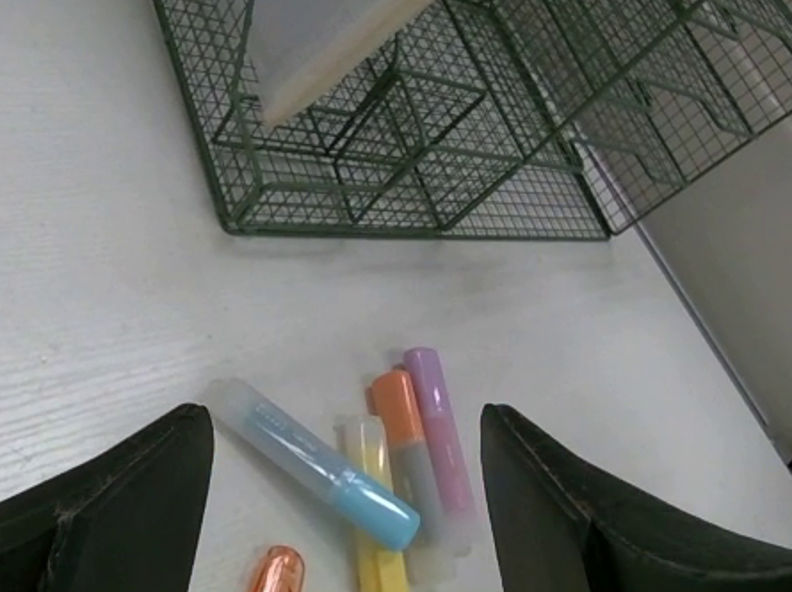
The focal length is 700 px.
> Suppose the translucent blue highlighter pen at pixel (237, 406) leans over sideways onto the yellow highlighter pen at pixel (385, 589). Which side of the translucent blue highlighter pen at pixel (237, 406) should be propped, left or right, camera's view?
Right.
> Listing them right to left as the camera sees them, which should I name first, the yellow highlighter pen at pixel (385, 589) or the translucent blue highlighter pen at pixel (237, 406)?
The yellow highlighter pen.
